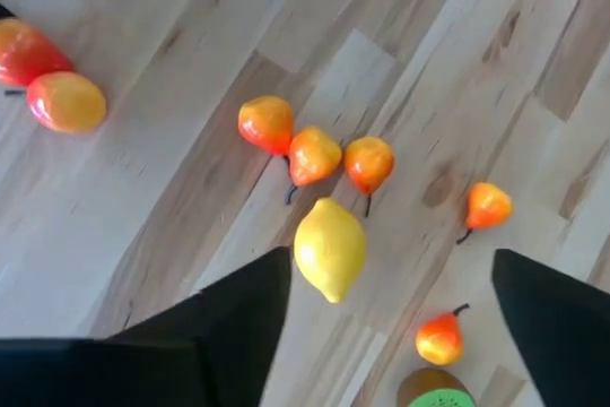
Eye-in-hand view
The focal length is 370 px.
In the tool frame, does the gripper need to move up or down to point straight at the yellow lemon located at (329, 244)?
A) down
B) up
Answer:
A
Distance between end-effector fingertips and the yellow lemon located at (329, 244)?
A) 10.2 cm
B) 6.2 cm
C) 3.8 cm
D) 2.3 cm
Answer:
A
